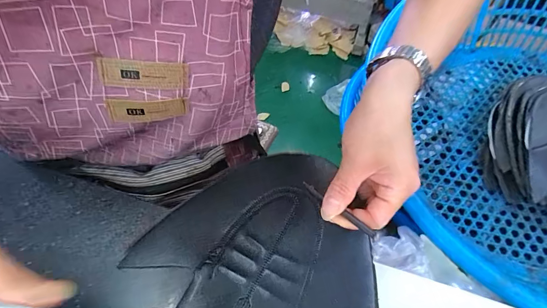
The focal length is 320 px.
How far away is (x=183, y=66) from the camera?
0.236 metres

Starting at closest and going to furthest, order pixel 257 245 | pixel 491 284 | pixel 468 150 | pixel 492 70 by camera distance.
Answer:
pixel 257 245
pixel 491 284
pixel 468 150
pixel 492 70

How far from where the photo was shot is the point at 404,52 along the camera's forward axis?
0.252 meters

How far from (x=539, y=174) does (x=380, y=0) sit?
135.3 cm

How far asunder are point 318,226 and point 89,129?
0.199m

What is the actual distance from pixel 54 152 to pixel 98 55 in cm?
10.6

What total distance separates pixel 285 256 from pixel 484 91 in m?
0.509

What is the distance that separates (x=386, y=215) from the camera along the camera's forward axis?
0.240 m

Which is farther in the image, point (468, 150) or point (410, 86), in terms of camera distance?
point (468, 150)

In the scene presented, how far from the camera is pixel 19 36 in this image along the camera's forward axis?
19.4cm

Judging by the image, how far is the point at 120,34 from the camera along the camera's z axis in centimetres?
21.8

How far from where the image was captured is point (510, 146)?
46.5 centimetres

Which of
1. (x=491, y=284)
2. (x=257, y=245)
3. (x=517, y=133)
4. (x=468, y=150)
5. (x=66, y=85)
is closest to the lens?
(x=66, y=85)

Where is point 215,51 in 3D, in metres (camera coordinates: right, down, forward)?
(-0.042, -0.075, 0.237)

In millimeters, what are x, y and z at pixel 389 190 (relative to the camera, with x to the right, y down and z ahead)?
(85, 27, 235)

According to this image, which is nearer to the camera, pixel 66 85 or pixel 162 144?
pixel 66 85

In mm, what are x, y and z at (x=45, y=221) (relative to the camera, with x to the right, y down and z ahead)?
(-194, 58, 279)

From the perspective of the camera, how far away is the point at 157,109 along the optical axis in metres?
0.252

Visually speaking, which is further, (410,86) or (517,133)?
(517,133)

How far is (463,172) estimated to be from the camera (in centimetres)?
49.9

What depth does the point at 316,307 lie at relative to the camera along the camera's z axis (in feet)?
0.808

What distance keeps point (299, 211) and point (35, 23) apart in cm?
22.0
